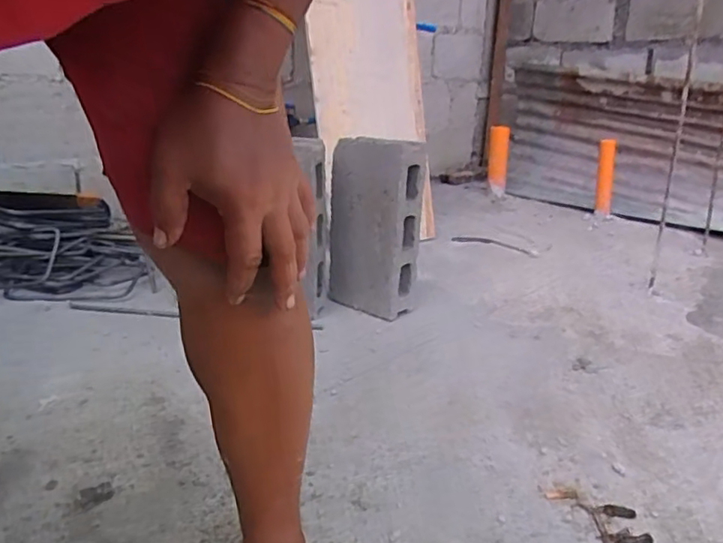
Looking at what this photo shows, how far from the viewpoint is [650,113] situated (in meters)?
2.600

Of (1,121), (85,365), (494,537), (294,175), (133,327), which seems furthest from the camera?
(1,121)

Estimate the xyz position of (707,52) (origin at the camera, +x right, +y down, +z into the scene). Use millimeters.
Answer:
(1429, -906, 2423)

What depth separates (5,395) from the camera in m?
1.019

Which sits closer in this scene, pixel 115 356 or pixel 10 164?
pixel 115 356

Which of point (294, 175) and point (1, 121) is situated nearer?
point (294, 175)

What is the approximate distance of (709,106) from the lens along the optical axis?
236.2 cm

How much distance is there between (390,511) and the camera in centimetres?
78.8

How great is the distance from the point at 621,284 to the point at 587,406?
772mm

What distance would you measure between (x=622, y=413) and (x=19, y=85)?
164.3cm

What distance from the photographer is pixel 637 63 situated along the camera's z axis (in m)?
2.556

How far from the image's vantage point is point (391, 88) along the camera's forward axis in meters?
1.938

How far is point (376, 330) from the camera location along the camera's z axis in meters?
1.310

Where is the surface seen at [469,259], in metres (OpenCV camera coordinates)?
(0.345, -0.037, 1.871)

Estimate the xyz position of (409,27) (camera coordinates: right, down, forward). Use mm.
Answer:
(158, -811, 1950)

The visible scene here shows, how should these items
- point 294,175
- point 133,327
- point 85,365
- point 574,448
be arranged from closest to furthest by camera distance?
point 294,175, point 574,448, point 85,365, point 133,327

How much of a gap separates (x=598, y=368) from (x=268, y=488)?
0.847m

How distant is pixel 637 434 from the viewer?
3.161 ft

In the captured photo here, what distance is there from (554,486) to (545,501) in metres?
0.037

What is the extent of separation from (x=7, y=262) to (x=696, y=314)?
5.735ft

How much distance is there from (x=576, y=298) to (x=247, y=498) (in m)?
1.203

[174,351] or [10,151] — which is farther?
[10,151]

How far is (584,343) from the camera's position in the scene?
1275 millimetres
